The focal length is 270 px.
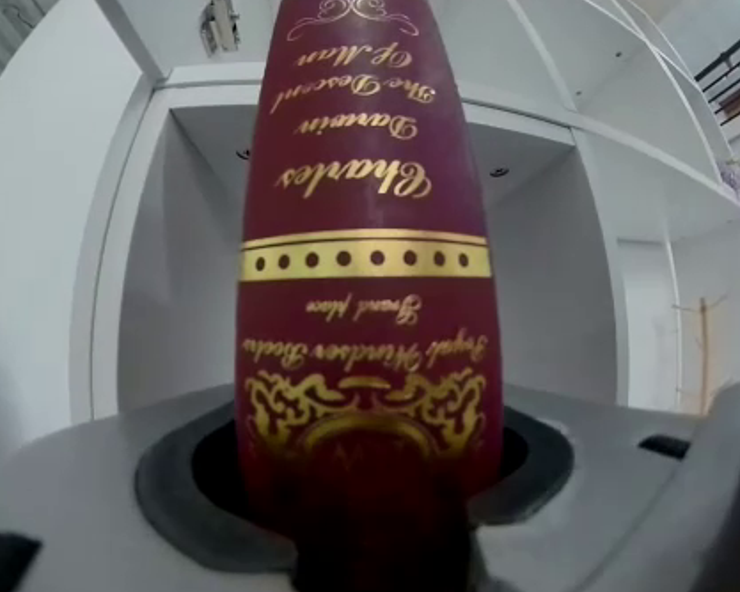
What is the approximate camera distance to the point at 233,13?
124mm

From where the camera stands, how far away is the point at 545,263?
0.608 feet

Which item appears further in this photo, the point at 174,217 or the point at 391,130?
the point at 174,217

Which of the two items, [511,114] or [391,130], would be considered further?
[511,114]

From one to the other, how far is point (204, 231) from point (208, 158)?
2.02 inches

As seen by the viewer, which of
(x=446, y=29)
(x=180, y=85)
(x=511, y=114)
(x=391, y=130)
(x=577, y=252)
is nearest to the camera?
(x=391, y=130)

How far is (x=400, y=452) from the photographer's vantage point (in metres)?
0.06

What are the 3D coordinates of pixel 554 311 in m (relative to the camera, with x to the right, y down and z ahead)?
(0.135, 0.015, 0.180)

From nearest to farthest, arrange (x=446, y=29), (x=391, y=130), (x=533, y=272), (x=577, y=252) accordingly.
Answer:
(x=391, y=130) → (x=577, y=252) → (x=533, y=272) → (x=446, y=29)

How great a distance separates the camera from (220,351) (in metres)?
0.21

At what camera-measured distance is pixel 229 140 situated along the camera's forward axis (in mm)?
133

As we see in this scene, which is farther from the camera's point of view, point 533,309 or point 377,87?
point 533,309

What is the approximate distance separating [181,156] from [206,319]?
11.7 cm

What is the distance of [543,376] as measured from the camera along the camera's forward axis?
190mm

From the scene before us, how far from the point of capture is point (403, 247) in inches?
2.36

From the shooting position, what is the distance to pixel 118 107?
24.0 cm

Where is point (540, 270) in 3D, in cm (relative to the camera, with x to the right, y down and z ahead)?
(13.2, -1.6, 19.1)

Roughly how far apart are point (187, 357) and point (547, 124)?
0.28 metres

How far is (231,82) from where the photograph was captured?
10.6 cm

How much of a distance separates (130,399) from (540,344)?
0.861ft

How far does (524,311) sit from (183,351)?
0.26m

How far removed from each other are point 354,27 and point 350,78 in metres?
0.03

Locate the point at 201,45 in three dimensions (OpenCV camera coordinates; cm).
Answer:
(-12.3, -18.0, 12.0)
